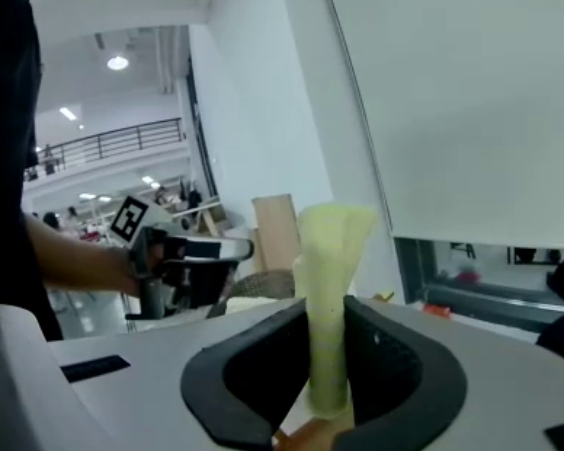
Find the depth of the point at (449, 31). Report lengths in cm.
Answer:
The point at (449, 31) sits about 31.9cm away.
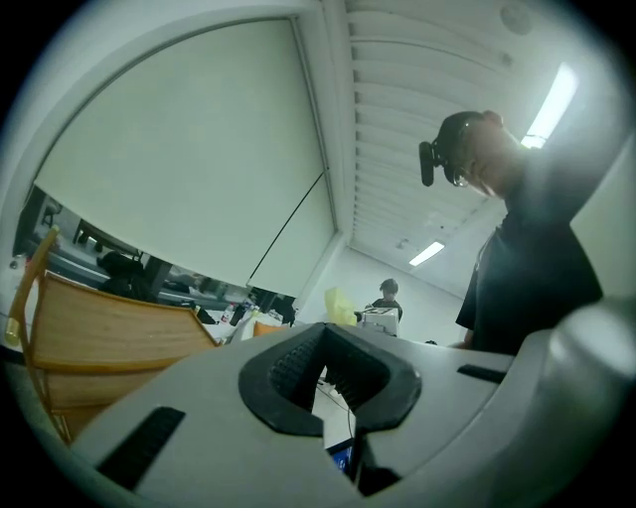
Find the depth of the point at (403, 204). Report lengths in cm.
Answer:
The point at (403, 204) sits about 219.5cm away.
